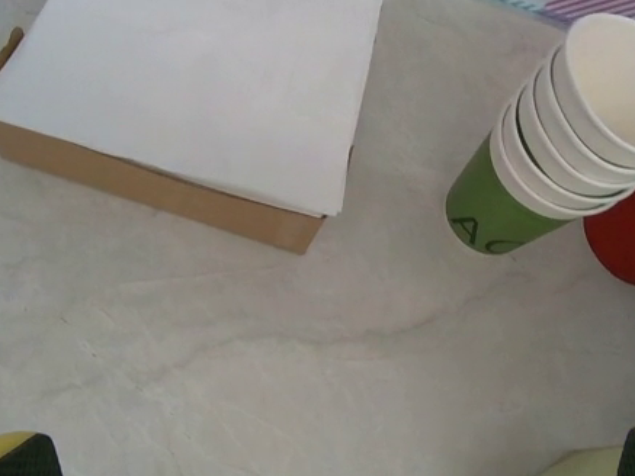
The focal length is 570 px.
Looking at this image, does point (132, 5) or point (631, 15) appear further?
point (631, 15)

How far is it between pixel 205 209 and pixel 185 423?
0.13 meters

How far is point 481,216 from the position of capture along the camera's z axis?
371 millimetres

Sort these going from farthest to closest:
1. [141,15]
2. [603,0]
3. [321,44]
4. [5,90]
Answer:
[603,0], [321,44], [141,15], [5,90]

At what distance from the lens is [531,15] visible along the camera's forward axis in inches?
22.44

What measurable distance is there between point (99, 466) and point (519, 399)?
269 millimetres

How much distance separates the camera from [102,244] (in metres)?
0.36

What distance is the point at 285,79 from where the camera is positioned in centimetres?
36.7

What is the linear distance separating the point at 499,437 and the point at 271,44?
0.30 meters

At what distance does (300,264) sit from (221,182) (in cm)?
8.8

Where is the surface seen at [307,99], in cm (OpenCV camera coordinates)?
(-0.6, -8.8, 36.4)

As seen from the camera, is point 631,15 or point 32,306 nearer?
point 32,306

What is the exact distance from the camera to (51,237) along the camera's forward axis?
13.96 inches

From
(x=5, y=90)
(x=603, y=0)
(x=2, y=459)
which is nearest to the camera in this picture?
(x=2, y=459)

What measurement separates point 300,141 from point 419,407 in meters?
0.19

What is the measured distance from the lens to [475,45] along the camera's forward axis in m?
0.51

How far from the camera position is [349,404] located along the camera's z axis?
1.174ft

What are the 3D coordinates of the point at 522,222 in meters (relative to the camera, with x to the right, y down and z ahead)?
(0.127, -0.009, 0.350)

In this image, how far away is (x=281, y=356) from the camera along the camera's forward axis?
0.36m

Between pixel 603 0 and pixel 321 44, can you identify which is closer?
pixel 321 44

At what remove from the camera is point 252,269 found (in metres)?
0.38

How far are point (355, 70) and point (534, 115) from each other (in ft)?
0.43

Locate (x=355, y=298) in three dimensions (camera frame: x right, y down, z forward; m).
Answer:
(0.026, 0.041, 0.387)
